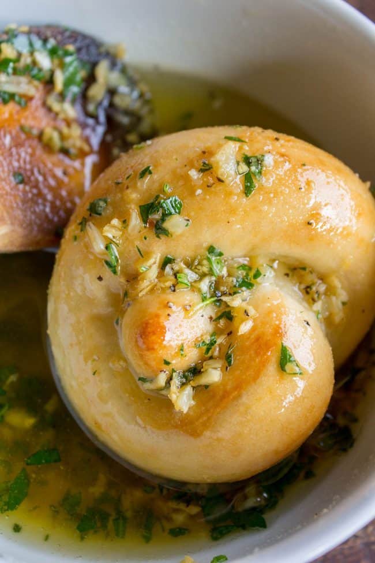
Measured from the camera, the closer of pixel 56,19 and the chopped parsley at 239,523 is the chopped parsley at 239,523.
The parsley flake at 252,171 has a depth from the camera of 21.1 cm.
As the crow flies, the parsley flake at 252,171 to the chopped parsley at 239,523 is 7.9 cm.
Pixel 304,378 appears at a camera distance of 20.9 cm.
The scene depth at pixel 235,420 is 20.8 cm.
